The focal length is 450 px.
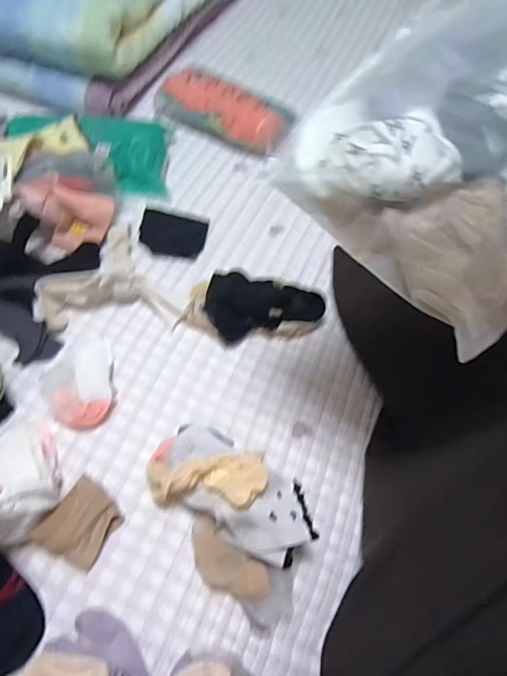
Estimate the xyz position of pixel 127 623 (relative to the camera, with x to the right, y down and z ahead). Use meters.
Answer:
(-0.124, 0.280, 0.439)

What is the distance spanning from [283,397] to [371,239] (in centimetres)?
28.2

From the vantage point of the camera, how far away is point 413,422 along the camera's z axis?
496 millimetres

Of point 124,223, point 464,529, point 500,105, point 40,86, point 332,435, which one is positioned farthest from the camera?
point 40,86

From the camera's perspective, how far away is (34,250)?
2.156 ft

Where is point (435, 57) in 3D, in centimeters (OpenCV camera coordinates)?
(12.9, -19.9, 31.7)

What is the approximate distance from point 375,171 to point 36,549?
0.484 metres

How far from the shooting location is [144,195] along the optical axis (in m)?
0.730

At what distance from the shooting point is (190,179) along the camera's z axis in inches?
30.00

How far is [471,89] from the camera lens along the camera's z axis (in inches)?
11.75

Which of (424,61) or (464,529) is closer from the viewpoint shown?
(424,61)

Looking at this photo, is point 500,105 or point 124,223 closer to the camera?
point 500,105

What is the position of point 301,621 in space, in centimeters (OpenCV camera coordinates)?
(5.0, 29.9, 47.1)

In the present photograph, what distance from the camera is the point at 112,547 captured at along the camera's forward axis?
47.0cm

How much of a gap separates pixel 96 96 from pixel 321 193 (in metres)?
0.643

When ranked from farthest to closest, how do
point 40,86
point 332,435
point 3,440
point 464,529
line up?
point 40,86
point 332,435
point 3,440
point 464,529

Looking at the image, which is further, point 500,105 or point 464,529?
point 464,529

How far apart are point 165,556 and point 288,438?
18.7cm

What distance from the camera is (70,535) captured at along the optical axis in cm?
45.0

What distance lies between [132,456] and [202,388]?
0.380 feet

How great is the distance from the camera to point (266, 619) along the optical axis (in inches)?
17.80

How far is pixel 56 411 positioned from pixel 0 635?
8.76 inches

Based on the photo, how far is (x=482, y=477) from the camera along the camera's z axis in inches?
16.52
